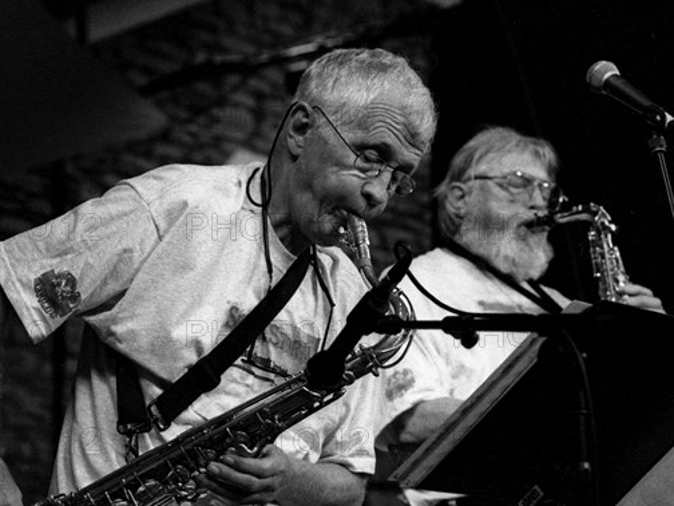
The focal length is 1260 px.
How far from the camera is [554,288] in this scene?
4.80 m

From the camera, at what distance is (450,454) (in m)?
2.35

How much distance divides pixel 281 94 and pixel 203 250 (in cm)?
337

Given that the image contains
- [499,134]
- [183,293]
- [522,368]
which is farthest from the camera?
[499,134]

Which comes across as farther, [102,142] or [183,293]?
[102,142]

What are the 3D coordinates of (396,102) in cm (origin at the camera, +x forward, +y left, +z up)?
(290, -14, 35)

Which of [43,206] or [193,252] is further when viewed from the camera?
[43,206]

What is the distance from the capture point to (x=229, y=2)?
19.5ft

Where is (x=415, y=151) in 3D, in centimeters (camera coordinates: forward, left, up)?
(293, -18, 24)

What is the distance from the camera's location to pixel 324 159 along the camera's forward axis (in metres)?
2.86

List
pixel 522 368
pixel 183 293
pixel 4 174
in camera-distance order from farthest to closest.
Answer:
pixel 4 174
pixel 183 293
pixel 522 368

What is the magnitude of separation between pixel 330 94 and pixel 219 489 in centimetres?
95

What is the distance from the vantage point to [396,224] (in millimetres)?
6295

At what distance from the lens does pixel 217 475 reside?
2566mm

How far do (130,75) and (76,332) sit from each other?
1.20 metres

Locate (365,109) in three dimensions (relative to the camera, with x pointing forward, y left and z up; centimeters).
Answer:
(289, -7, 33)

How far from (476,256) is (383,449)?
0.77 m

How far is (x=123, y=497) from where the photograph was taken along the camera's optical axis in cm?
271

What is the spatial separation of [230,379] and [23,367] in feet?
8.34

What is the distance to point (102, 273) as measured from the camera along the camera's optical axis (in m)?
2.61

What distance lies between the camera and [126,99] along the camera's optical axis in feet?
17.5

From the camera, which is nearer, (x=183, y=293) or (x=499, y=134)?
(x=183, y=293)

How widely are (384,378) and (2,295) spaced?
49.2 inches
